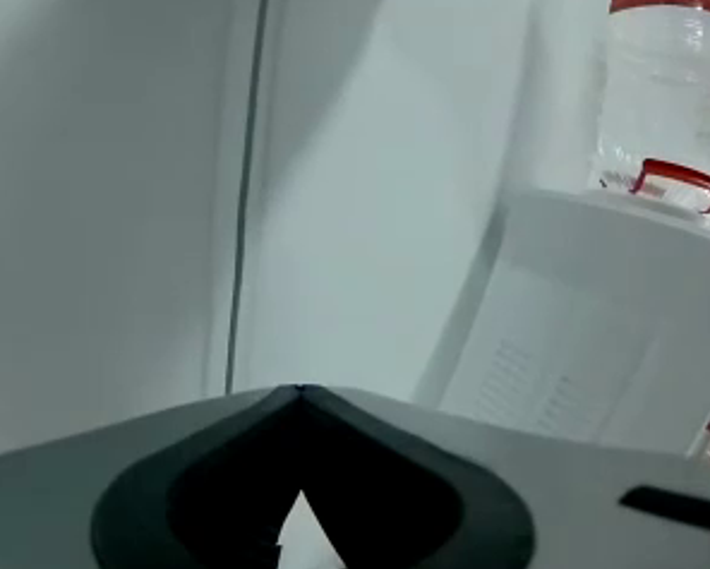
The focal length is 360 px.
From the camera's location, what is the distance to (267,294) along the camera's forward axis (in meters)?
0.285

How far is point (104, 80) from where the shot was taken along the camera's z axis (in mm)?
158

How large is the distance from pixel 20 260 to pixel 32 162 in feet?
0.213

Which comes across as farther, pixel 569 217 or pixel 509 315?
pixel 509 315

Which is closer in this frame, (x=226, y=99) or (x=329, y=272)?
(x=226, y=99)

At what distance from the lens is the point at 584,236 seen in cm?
35.1

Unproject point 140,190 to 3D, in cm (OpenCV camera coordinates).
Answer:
(-13.6, -5.6, 19.9)

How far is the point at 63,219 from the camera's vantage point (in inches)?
7.01

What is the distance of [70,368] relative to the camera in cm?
21.8

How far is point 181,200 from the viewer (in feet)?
0.710

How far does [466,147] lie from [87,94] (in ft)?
1.093

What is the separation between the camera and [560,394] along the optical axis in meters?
0.363

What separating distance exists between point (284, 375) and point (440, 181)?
0.237 meters

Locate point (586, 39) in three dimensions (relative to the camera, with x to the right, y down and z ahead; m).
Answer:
(0.343, -0.325, 0.404)

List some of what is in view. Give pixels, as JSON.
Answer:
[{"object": "bottle", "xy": [687, 27]}]

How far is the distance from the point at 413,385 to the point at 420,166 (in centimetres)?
27.2

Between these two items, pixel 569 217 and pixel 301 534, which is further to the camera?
pixel 301 534

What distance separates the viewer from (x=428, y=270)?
0.385 metres
